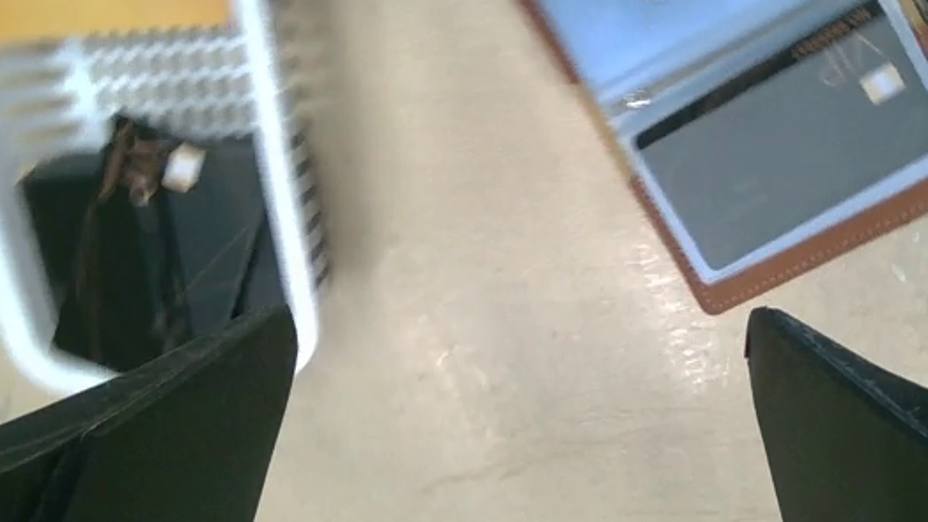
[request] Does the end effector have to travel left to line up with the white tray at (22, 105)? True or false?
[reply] True
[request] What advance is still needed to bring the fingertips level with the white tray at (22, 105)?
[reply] 105mm
